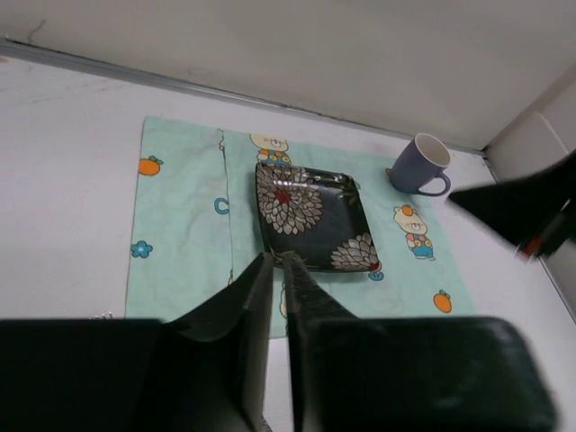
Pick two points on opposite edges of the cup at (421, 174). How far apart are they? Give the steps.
Real size ≈ 11.2 cm
Endpoints: (406, 193), (445, 147)
Apparent size = √((445 - 406)² + (193 - 147)²) = 60 px
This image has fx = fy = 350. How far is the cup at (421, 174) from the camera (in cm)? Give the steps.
Distance = focal length × real size / apparent size = 350 × 11.2 / 60 = 65.3 cm
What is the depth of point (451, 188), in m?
0.794
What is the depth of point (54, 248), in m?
0.407
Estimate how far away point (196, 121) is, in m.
0.603
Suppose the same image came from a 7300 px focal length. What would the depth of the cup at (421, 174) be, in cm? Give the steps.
Distance = focal length × real size / apparent size = 7300 × 11.2 / 60 = 1362.7 cm
